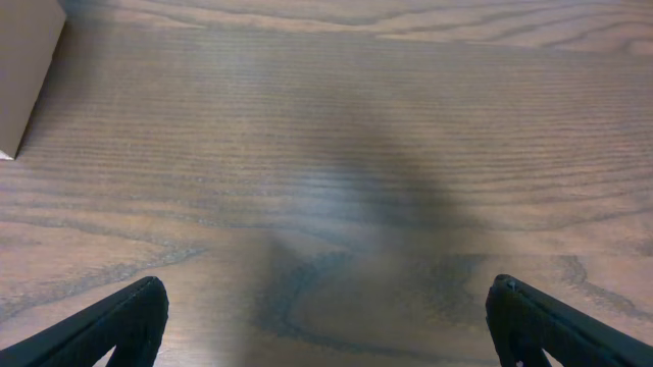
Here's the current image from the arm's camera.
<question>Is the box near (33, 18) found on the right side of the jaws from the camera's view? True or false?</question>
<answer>False</answer>
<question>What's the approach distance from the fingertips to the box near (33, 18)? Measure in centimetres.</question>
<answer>17.3 centimeters</answer>
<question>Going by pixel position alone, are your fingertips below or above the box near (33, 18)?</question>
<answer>Below</answer>
